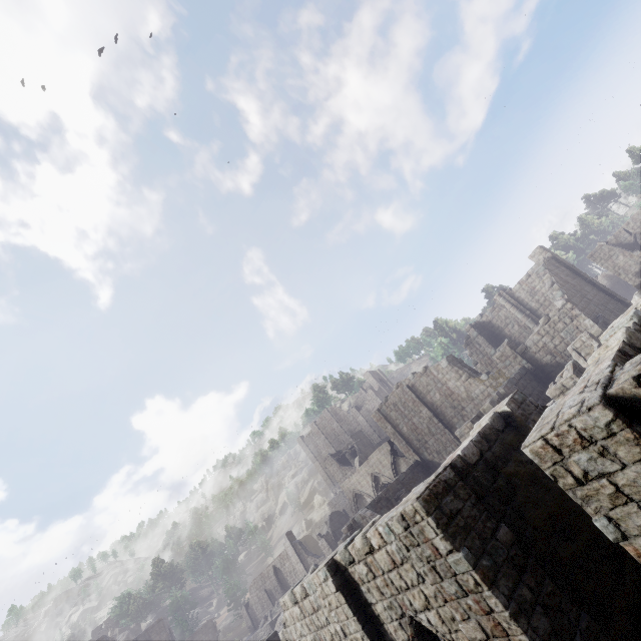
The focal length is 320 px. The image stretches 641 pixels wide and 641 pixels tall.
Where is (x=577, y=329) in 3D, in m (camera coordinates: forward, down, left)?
(20.28, 0.54, -16.26)

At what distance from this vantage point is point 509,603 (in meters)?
5.34

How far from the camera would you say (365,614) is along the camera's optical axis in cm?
865

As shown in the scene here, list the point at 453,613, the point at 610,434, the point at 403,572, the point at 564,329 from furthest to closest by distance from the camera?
the point at 564,329 → the point at 403,572 → the point at 453,613 → the point at 610,434

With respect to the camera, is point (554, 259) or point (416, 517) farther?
point (554, 259)

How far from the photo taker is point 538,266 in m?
26.2

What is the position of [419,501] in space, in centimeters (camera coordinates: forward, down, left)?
(613, 346, -189)

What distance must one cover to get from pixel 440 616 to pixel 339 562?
319cm

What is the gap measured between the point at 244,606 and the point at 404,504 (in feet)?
185

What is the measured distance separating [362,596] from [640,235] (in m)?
54.0

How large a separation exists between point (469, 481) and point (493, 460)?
3.86 ft

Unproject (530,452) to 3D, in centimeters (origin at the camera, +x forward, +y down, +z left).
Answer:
(441, 181, -289)

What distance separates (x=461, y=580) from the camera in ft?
18.9

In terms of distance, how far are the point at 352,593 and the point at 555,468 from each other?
301 inches

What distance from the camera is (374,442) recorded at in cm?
5812

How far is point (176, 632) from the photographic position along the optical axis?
56.8 metres

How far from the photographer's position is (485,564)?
223 inches

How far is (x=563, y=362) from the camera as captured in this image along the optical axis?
21203 mm

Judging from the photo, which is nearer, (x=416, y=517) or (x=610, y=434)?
(x=610, y=434)

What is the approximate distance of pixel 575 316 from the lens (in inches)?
797

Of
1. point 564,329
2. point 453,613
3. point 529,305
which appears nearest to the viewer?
point 453,613

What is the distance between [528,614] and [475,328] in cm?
3134

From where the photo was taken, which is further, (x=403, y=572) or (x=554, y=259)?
(x=554, y=259)
